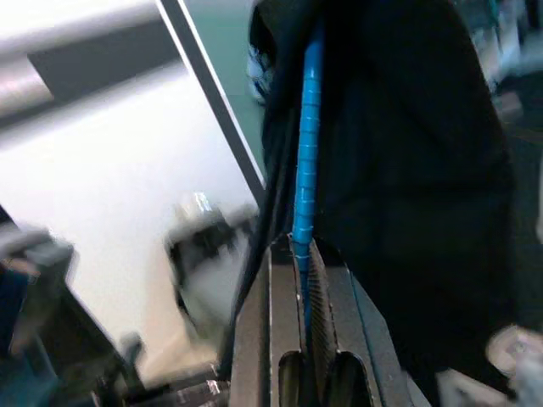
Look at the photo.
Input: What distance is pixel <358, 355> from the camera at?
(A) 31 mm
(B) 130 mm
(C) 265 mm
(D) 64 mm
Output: D
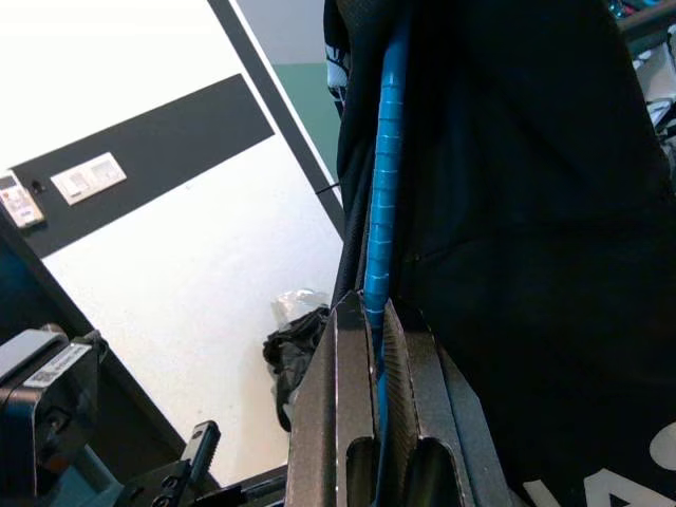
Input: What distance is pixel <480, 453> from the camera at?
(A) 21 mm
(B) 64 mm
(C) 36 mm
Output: B
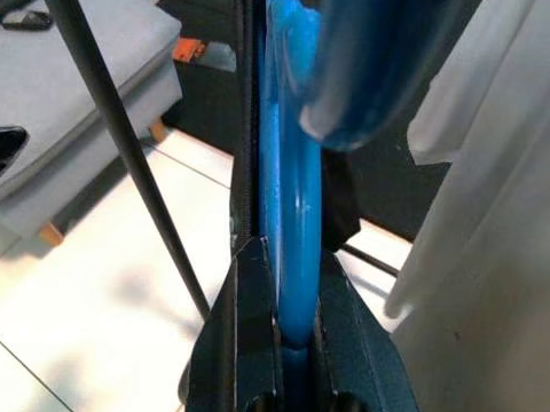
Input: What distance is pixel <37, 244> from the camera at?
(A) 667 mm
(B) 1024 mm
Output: B
